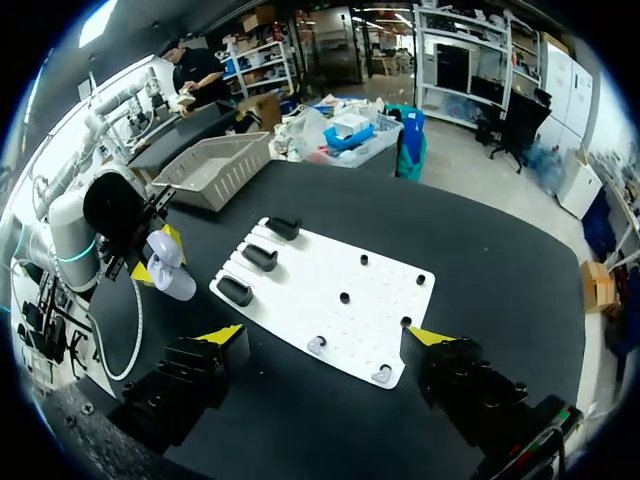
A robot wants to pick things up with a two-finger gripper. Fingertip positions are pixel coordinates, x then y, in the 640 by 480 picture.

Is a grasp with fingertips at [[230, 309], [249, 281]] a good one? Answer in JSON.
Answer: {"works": true}

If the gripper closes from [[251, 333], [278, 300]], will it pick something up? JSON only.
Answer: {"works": false, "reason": "misses"}

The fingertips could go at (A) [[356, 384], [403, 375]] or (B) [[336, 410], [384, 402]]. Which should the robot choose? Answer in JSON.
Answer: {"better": "A", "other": "misses"}

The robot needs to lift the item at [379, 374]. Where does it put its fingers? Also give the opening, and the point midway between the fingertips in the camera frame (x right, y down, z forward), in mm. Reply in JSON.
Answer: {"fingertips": [[362, 356], [399, 394]], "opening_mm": 62, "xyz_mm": [60, 133, 191]}

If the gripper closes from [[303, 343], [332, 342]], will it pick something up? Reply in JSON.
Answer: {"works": true}

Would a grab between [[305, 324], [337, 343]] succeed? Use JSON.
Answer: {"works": false, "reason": "slips"}

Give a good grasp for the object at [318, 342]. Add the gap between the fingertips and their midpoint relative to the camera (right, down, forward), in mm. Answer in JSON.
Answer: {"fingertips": [[303, 348], [332, 348]], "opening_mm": 33, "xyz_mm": [-7, 110, 220]}

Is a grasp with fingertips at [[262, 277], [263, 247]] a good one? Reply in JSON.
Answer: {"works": true}

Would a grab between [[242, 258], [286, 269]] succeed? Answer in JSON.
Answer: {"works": true}

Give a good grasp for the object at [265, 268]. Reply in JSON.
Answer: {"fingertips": [[254, 276], [271, 249]]}

